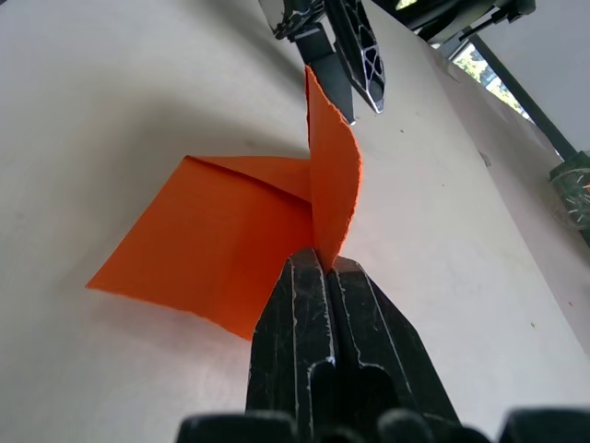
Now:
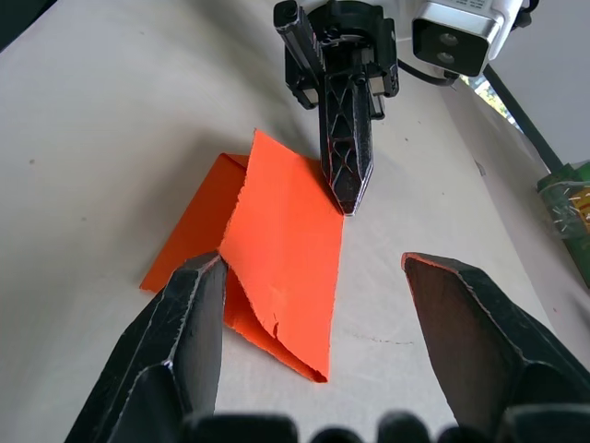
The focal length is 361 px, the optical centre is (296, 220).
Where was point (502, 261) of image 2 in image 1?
[511, 254]
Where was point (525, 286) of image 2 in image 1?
[536, 279]
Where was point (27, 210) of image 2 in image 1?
out of view
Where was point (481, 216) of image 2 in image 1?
[487, 207]
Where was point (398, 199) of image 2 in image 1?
[393, 192]
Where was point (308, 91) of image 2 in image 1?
moved
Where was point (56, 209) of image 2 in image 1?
out of view
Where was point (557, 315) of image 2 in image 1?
[573, 309]
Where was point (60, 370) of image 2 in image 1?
out of view
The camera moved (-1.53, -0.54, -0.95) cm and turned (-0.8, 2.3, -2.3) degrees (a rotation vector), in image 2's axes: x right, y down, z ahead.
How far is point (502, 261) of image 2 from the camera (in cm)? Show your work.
Same point in image 1: (511, 254)
Lens distortion: small
Without the rotation = (511, 254) rotated by (0.8, -2.3, 2.3) degrees = (490, 256)
Shift in x = 490 - 502 = -12 px
Pixels from centre = 490 - 296 = 194 px
Depth = (focal length · move right - pixels from centre · move ahead) / shift = (361 · (-1.53) - 194 · (-0.95)) / (-12) = (-552.33 - (-184.3)) / (-12) = -368.03 / (-12) = 30.7 cm
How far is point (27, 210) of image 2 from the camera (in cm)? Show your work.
Same point in image 1: out of view, so can't triangulate
Estimated depth ≈ 10.7 cm
